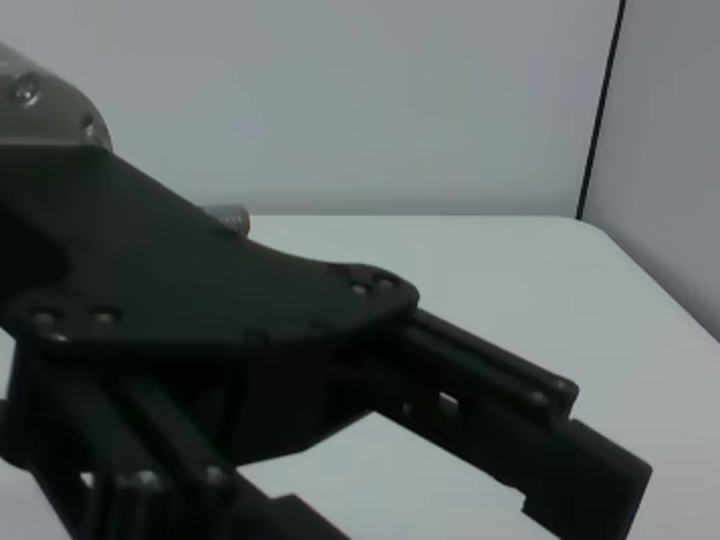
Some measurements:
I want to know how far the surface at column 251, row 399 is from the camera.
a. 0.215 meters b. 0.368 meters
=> a
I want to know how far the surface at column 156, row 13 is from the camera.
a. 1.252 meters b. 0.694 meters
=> b
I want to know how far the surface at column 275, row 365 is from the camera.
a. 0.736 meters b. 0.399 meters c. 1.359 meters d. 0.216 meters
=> d
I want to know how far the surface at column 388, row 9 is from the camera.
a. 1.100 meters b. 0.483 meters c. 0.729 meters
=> c
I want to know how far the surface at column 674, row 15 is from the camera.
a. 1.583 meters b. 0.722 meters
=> b
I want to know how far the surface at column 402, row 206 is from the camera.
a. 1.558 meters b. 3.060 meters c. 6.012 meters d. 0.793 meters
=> d
